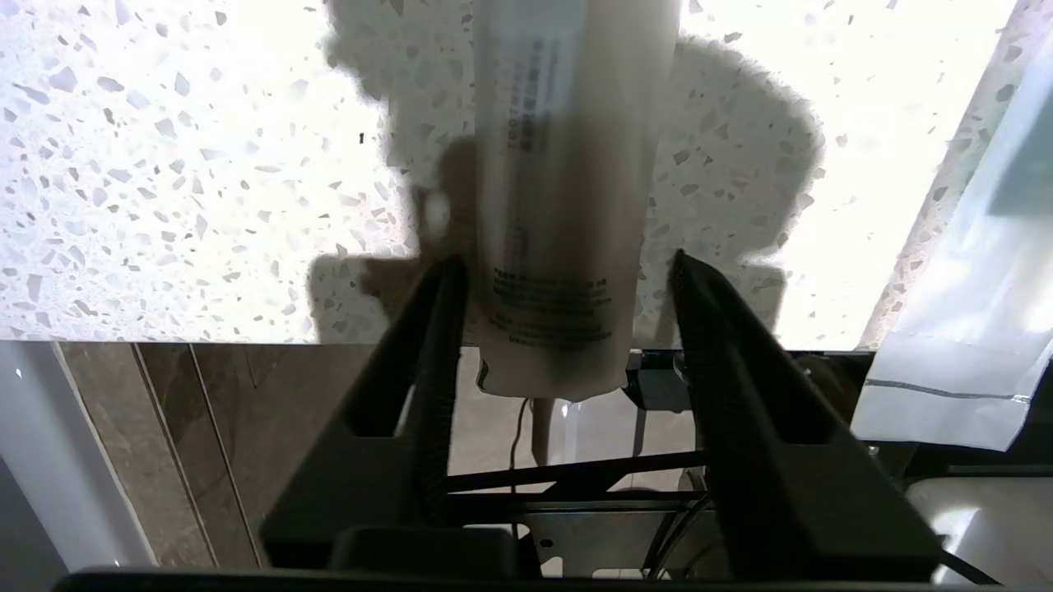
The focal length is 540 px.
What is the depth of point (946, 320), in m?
0.124
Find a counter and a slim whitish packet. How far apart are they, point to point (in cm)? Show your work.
Counter: at (165, 164), depth ≈ 11.7 cm
Slim whitish packet: at (559, 206), depth ≈ 11.4 cm
Gap in the image plane ≈ 8.6 cm
Depth gap = 11.7 − 11.4 = 0.3 cm
Straight-line distance = √(gap in the image plane² + depth gap²) = √(8.6² + 0.3²) = 8.6 cm
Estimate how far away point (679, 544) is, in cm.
26.2
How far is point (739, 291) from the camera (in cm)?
12.9
